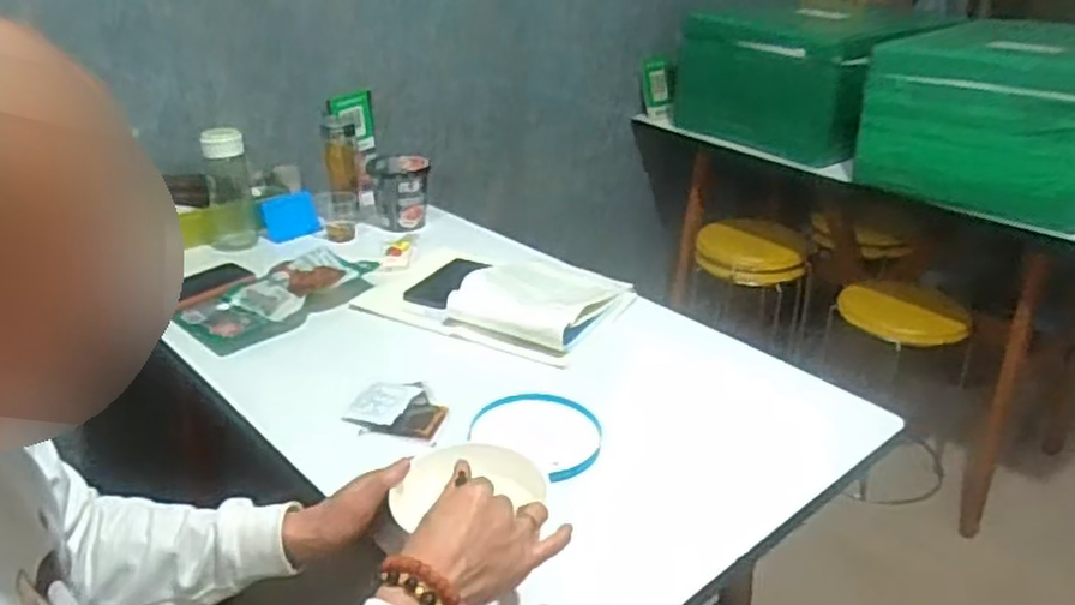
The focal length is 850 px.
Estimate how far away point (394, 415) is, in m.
0.993
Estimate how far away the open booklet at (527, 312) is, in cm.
122.0
